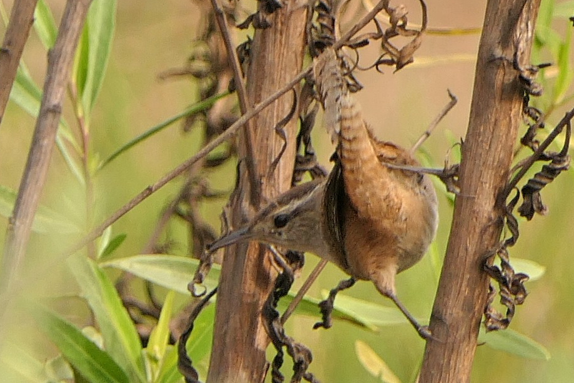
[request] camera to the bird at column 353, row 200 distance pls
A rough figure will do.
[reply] 0.42 m
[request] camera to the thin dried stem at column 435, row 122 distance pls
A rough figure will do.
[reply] 0.41 m
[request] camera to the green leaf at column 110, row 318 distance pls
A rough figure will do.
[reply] 0.45 m
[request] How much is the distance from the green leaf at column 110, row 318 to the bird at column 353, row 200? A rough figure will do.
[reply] 0.09 m
